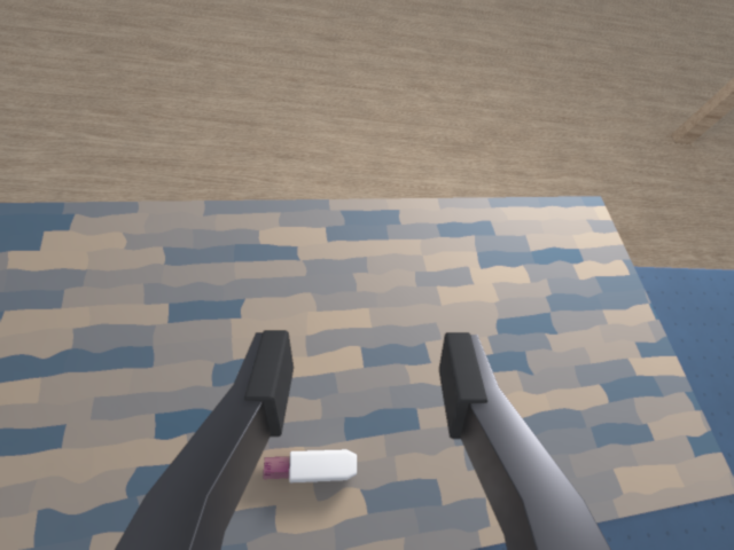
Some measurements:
Is the point at (619,84) nearer to the camera than the plug at (312,466), or the other way round? Reply in plain English.

The nearer one is the plug at (312,466).

Between the point at (705,215) and the point at (547,398), which is further from where the shot was taken? Reply in plain English.

The point at (705,215).

Report the depth value at the point at (723,183). Reply in plain English.

Somewhere near 1.47 metres.

